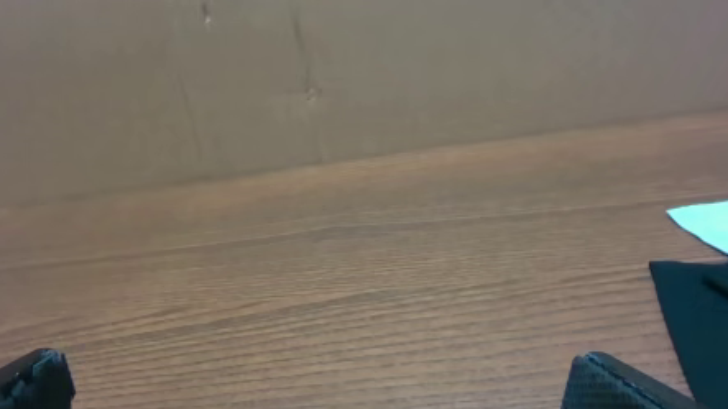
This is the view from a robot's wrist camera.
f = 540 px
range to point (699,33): 575 mm.
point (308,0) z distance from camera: 566 mm.
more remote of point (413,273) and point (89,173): Point (89,173).
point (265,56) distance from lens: 593 mm.
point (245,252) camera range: 495 mm.
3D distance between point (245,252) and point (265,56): 234 mm.
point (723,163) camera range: 499 mm.
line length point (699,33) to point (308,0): 410 mm.
